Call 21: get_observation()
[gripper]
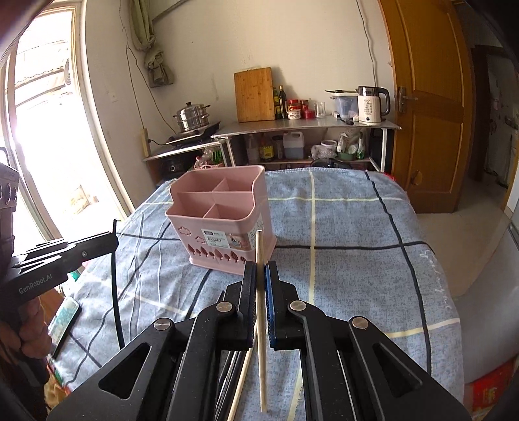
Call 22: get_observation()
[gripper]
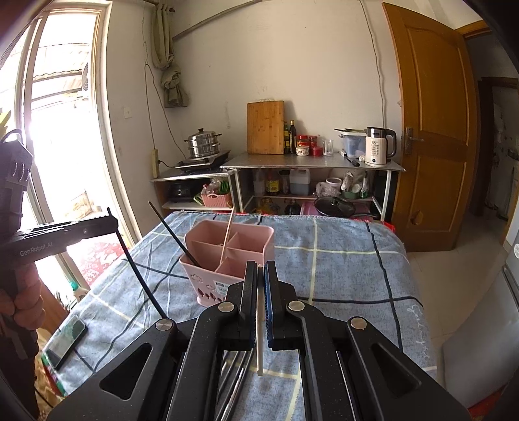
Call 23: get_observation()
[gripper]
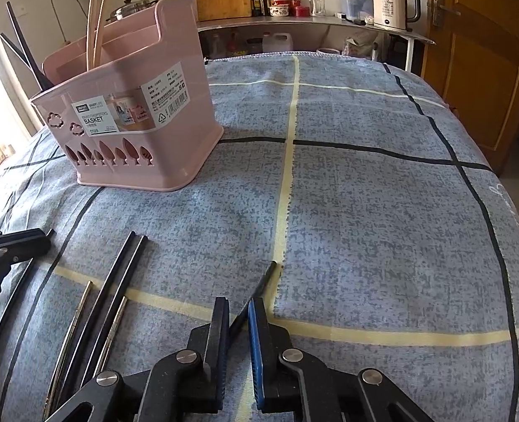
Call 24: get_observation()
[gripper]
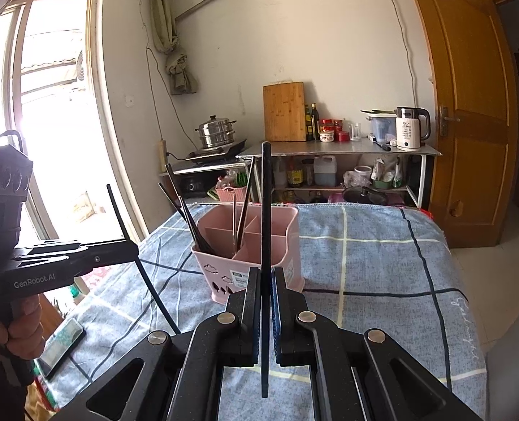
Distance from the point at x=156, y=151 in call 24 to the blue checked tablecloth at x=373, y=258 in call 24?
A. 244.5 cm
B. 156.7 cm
B

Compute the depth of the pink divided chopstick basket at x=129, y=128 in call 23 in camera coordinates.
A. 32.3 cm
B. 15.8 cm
B

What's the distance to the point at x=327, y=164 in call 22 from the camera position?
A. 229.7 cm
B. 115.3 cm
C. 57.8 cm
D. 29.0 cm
B

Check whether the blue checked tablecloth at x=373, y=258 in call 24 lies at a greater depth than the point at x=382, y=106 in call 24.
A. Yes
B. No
B

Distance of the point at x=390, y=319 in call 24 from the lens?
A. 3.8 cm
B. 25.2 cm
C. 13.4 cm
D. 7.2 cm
B

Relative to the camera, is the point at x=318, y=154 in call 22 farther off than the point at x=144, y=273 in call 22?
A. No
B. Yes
B

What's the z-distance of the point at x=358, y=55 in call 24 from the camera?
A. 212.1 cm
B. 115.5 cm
B

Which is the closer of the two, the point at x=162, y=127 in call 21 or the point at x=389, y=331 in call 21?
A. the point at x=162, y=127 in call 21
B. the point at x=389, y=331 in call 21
B

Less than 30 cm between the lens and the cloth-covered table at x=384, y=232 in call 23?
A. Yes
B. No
A

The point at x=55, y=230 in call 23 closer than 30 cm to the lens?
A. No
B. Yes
B

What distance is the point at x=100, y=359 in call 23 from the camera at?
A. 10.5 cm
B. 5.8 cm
A

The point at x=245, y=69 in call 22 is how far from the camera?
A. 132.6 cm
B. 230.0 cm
A

